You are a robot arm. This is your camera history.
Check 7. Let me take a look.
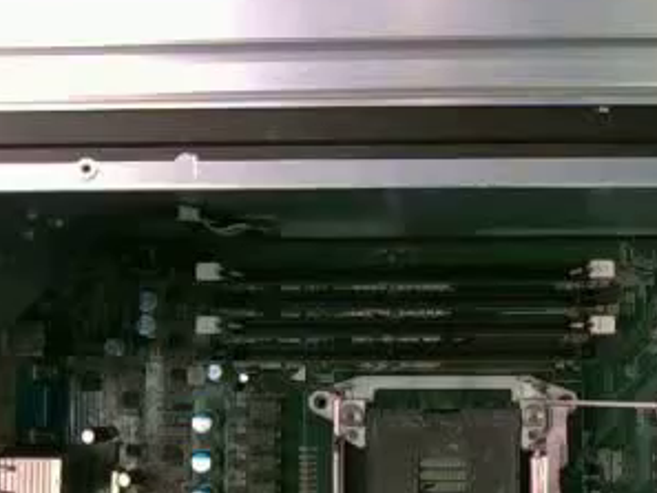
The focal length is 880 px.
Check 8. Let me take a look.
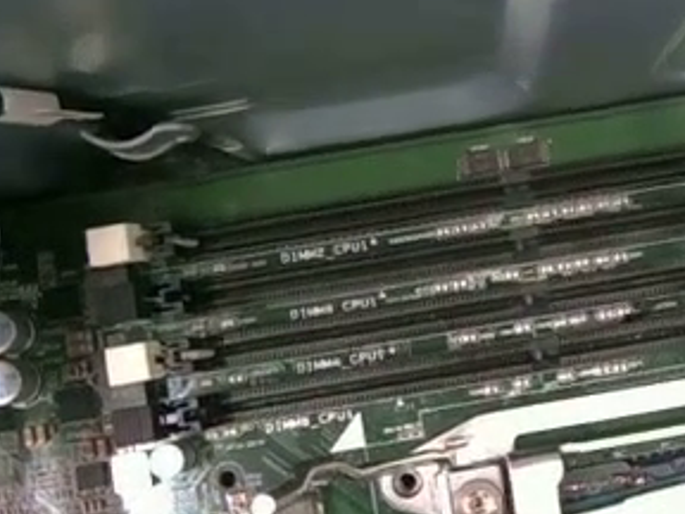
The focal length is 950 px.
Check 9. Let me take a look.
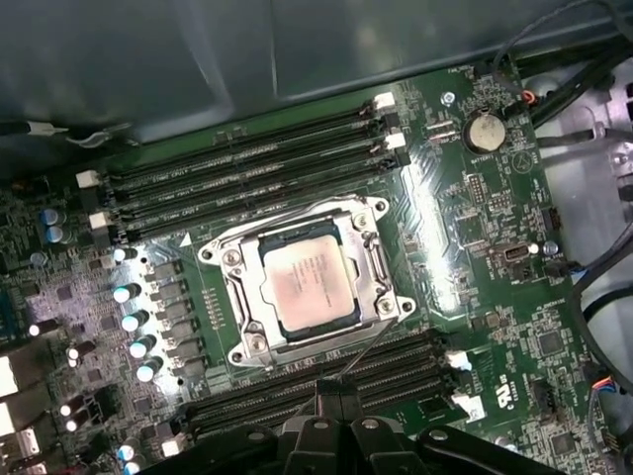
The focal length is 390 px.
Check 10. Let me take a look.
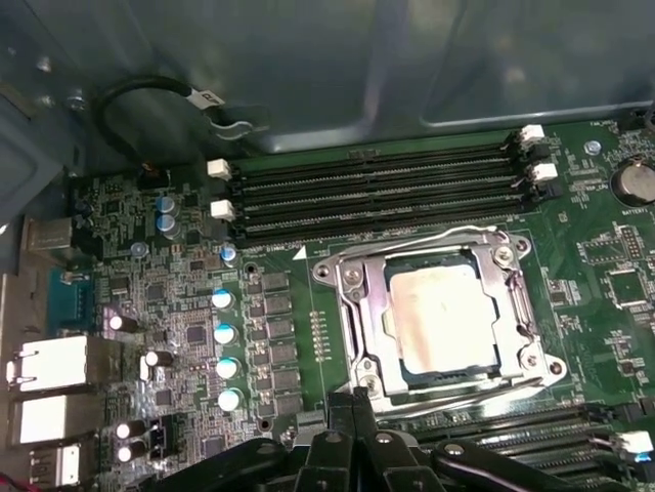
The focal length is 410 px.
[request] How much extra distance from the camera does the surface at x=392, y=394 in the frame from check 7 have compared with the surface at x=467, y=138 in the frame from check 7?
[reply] The depth of the surface at x=392, y=394 in the frame from check 7 exceeds that of the surface at x=467, y=138 in the frame from check 7 by 14.1 cm.
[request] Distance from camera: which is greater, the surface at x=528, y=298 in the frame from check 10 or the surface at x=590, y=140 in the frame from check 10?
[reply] As for the surface at x=528, y=298 in the frame from check 10 and the surface at x=590, y=140 in the frame from check 10, the farther away is the surface at x=590, y=140 in the frame from check 10.
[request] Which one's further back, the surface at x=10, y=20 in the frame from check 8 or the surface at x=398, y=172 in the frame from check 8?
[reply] Comparing the surface at x=10, y=20 in the frame from check 8 with the surface at x=398, y=172 in the frame from check 8, the object at greater depth is the surface at x=398, y=172 in the frame from check 8.
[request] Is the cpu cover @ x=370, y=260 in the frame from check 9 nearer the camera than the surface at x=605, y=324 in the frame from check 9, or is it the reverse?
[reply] Between the cpu cover @ x=370, y=260 in the frame from check 9 and the surface at x=605, y=324 in the frame from check 9, the one more in the foreground is the cpu cover @ x=370, y=260 in the frame from check 9.
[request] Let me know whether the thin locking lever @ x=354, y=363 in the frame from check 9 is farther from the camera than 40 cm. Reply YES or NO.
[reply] NO
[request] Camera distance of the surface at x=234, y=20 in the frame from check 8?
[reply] Looking through the camera, the surface at x=234, y=20 in the frame from check 8 is about 12.3 cm away.
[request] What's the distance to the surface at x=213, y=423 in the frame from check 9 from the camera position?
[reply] The distance between the lens and the surface at x=213, y=423 in the frame from check 9 is 20.2 cm.
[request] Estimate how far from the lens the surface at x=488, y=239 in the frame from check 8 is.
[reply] The distance between the lens and the surface at x=488, y=239 in the frame from check 8 is 17.4 cm.
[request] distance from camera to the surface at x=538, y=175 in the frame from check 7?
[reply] In camera coordinates, the surface at x=538, y=175 in the frame from check 7 has a depth of 19.2 cm.
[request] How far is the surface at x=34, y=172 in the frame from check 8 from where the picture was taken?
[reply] Seen from the camera, the surface at x=34, y=172 in the frame from check 8 lies at a depth of 17.1 cm.
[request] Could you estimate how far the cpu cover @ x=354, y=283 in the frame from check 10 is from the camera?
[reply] The depth of the cpu cover @ x=354, y=283 in the frame from check 10 is 17.8 cm.
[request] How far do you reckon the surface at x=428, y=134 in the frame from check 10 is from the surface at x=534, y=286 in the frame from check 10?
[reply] In the real scene, the surface at x=428, y=134 in the frame from check 10 and the surface at x=534, y=286 in the frame from check 10 are separated by 8.9 cm, point to point.
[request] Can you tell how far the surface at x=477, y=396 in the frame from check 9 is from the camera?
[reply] The photo places the surface at x=477, y=396 in the frame from check 9 at a depth of 21.7 cm.
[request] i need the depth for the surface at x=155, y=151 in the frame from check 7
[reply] The photo places the surface at x=155, y=151 in the frame from check 7 at a depth of 20.4 cm.
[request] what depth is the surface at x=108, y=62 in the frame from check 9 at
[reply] The distance between the camera and the surface at x=108, y=62 in the frame from check 9 comes out to 12.5 cm.
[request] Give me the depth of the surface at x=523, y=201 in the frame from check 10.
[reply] The surface at x=523, y=201 in the frame from check 10 sits 18.9 cm from the camera.
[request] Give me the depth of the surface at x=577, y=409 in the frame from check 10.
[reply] The photo places the surface at x=577, y=409 in the frame from check 10 at a depth of 16.8 cm.
